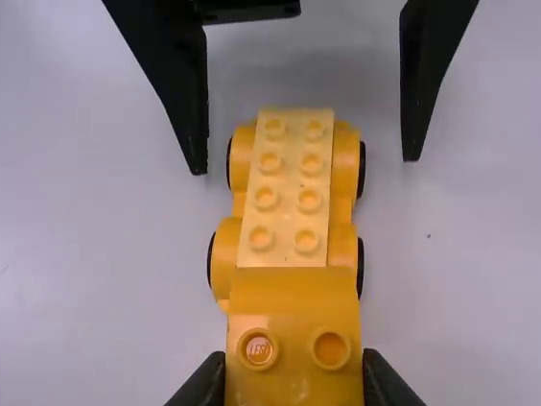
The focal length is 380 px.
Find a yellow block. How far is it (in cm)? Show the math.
Pixel: (294, 394)
Opposite edges: (226, 363), (361, 363)
Apparent span = 361 - 226 = 135 px
True span ~ 3.0 cm
Distance from the camera = focal length * true span / apparent span = 380 * 3.0 / 135 = 8.4 cm
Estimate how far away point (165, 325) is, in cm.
16.3
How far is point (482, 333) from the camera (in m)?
0.156
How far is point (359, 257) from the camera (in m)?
0.146
